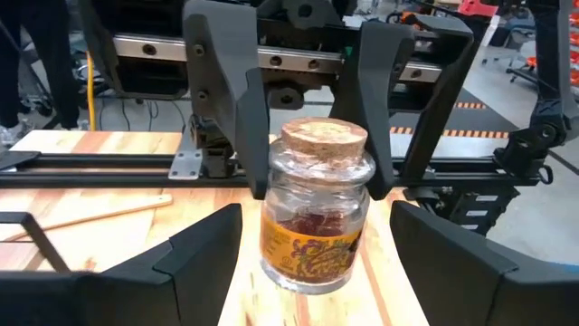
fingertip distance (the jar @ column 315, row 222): 1.3 cm
